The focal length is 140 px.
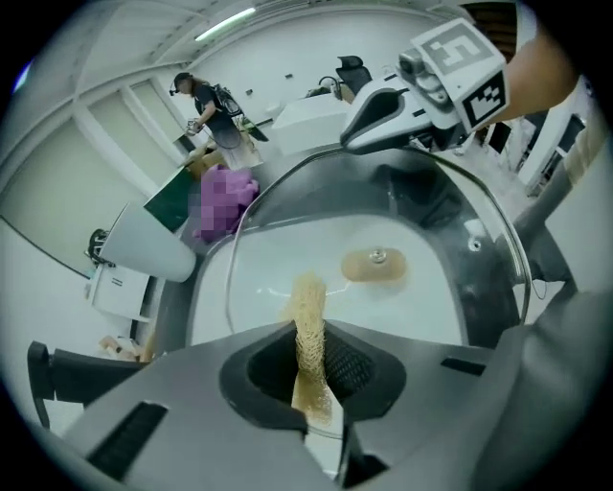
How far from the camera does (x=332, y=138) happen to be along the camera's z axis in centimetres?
108.6

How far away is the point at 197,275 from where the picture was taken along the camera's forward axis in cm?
17.3

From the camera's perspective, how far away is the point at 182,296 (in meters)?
0.163

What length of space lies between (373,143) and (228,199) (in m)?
0.200

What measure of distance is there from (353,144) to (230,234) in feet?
0.674

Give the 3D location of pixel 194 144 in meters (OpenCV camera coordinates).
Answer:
(-2.579, -2.438, 2.461)

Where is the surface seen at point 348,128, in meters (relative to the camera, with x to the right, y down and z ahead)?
(0.054, -0.148, 0.144)

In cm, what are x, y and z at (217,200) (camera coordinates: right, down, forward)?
(-12.6, -6.8, 18.6)

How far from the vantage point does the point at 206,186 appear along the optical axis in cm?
19.4

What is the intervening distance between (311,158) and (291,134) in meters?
1.197

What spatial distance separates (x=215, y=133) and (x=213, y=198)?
158.0cm

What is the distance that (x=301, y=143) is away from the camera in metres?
1.145

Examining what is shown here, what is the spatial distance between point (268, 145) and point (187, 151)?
2008mm

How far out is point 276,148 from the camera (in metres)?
2.208

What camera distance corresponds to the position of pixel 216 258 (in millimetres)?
183

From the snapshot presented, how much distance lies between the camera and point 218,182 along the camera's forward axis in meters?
0.199

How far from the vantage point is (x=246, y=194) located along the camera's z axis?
7.39 inches
